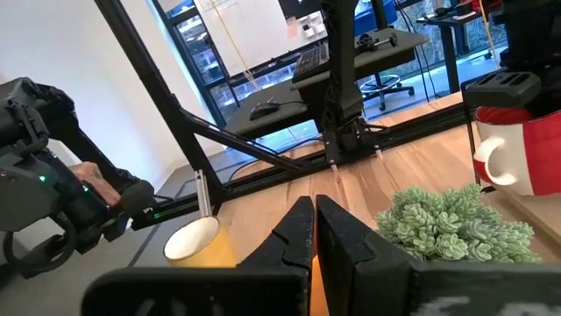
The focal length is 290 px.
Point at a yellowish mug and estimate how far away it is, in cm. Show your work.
Location: (189, 240)
Endpoints: (166, 242), (230, 242)
Size in the image = 230 − 166 = 64 px
Actual size ≈ 9.9 cm
Depth = focal length × actual size ÷ size in the image = 290 × 9.9 ÷ 64 = 44.9 cm
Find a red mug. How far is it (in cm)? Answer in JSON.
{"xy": [517, 157], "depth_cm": 29.6}
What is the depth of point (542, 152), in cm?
28.3
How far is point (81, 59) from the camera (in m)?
2.759
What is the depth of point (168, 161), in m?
3.616
